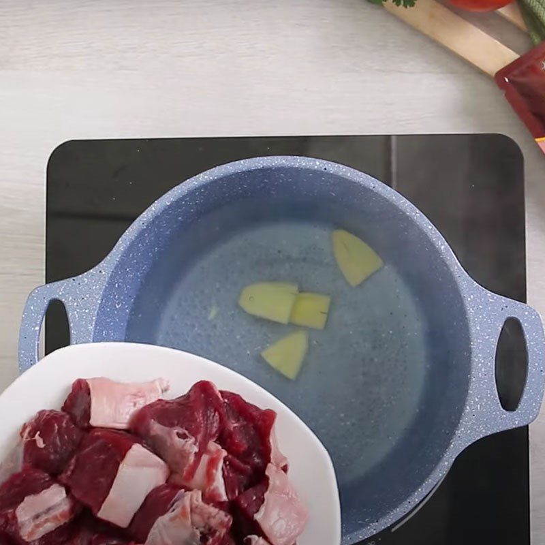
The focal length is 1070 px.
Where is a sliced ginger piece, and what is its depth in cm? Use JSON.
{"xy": [269, 300], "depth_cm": 71.1}
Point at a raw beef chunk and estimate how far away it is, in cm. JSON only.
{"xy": [114, 475], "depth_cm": 56.5}
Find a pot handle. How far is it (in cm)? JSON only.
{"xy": [37, 317], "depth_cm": 63.0}
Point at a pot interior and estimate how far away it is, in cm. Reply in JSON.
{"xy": [361, 341], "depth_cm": 70.3}
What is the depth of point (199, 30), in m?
0.704
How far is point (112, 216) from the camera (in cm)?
68.2
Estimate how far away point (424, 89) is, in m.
0.692
